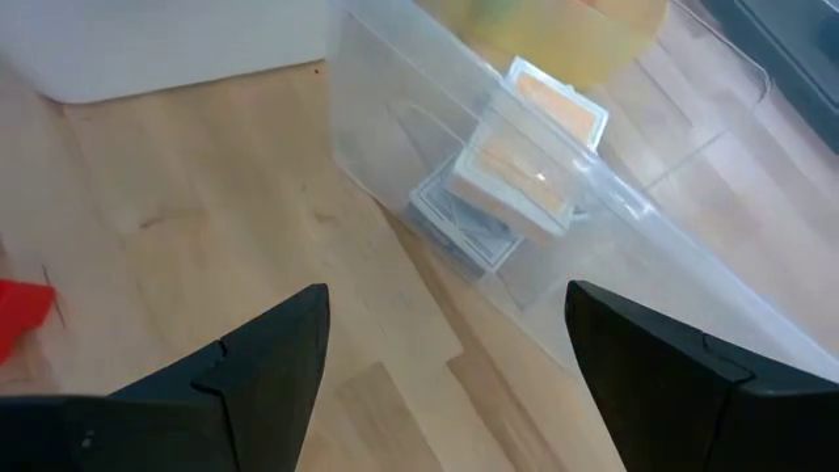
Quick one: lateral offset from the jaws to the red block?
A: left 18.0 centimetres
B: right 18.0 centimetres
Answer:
A
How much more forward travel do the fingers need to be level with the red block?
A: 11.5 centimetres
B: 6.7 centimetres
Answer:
B
